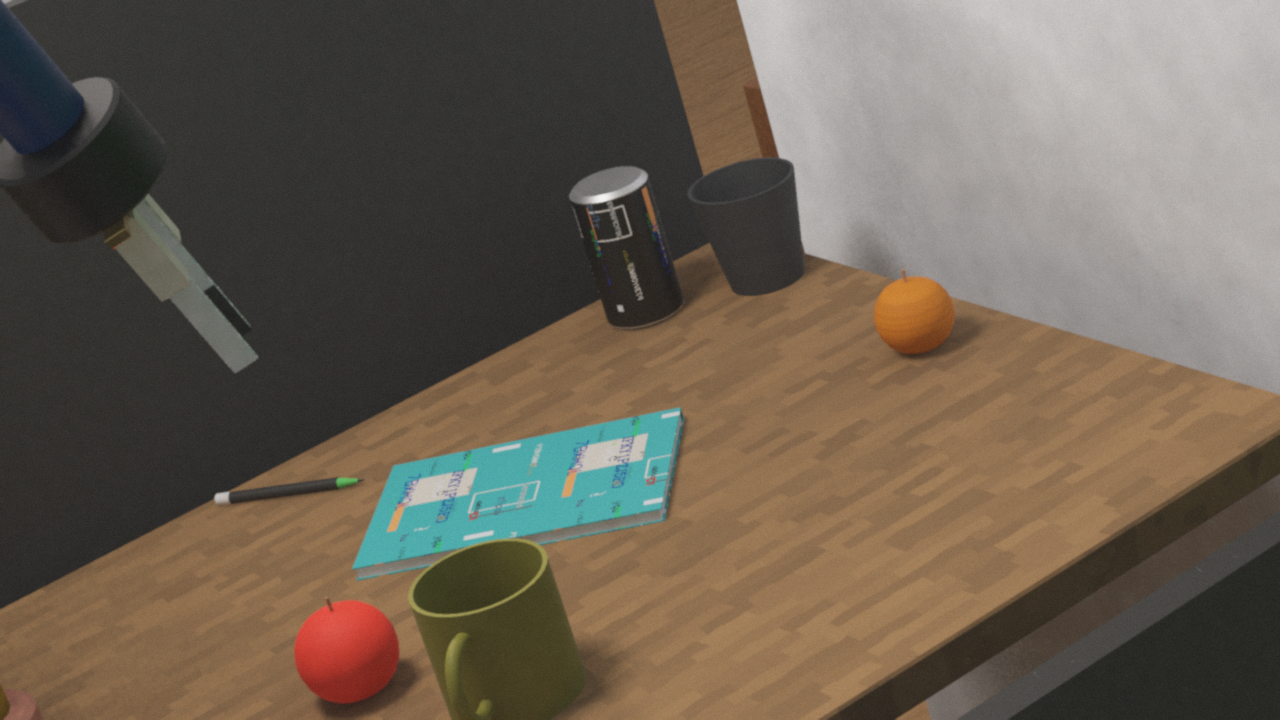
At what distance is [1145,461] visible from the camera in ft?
5.417

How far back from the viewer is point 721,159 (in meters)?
4.844

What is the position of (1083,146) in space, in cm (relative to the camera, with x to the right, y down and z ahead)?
(32.7, -15.8, 186.7)

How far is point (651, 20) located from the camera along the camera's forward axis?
2179 millimetres

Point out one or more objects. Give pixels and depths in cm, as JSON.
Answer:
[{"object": "pen", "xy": [284, 490], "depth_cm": 196.5}, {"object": "cup", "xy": [752, 223], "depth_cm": 203.5}]

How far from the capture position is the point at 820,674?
152.6 centimetres

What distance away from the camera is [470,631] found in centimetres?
153.4

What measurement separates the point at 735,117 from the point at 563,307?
2.894 m

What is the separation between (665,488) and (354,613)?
27.0 cm

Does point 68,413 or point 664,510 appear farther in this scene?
point 68,413

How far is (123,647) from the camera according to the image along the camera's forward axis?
1.814 m

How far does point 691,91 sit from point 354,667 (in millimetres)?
3738

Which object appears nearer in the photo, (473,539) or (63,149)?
(63,149)

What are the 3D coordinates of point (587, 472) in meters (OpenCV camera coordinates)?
(-0.038, 0.082, 1.839)

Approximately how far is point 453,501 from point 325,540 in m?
0.105

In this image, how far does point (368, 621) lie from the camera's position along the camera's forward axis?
5.344 ft

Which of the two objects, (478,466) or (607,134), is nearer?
(478,466)

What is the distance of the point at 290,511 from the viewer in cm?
194.5
